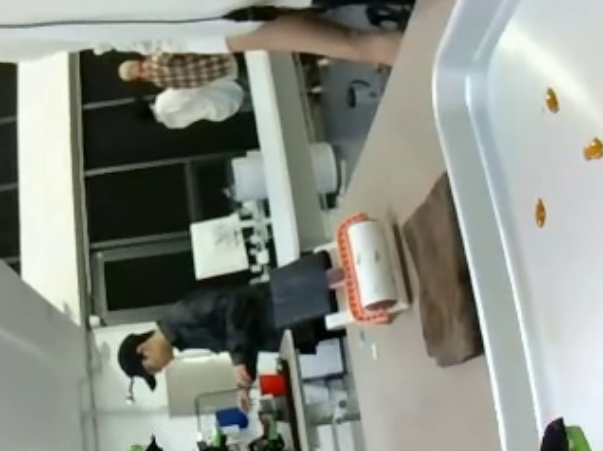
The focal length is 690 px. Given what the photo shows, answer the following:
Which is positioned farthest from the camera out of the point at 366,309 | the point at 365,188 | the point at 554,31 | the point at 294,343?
the point at 294,343

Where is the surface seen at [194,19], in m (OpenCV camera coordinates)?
(-0.123, -0.246, 0.792)

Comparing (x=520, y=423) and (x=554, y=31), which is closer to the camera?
(x=554, y=31)

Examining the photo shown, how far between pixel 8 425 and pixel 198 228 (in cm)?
221.3

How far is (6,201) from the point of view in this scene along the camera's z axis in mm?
6193

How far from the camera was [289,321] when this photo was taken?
86.6 cm

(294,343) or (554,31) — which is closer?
(554,31)

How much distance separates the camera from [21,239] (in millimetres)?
6178

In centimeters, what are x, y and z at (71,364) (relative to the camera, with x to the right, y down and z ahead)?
(-198.0, 121.0, 567.6)

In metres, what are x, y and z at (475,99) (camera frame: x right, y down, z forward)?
(0.142, -0.102, 0.546)

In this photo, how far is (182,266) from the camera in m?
6.88

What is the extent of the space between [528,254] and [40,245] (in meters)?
6.29

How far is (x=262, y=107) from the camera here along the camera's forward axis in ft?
7.58

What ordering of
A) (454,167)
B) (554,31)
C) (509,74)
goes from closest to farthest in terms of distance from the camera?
(554,31), (509,74), (454,167)

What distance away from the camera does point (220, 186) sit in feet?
23.15

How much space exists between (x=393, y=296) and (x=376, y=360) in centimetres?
26.8

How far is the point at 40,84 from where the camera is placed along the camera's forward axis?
647.8cm

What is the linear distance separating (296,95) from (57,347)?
3999mm

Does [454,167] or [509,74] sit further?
[454,167]

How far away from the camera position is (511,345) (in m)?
0.50

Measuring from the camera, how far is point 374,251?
32.31 inches

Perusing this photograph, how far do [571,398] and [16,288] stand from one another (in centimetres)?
473.4

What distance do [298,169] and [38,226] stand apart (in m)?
4.78
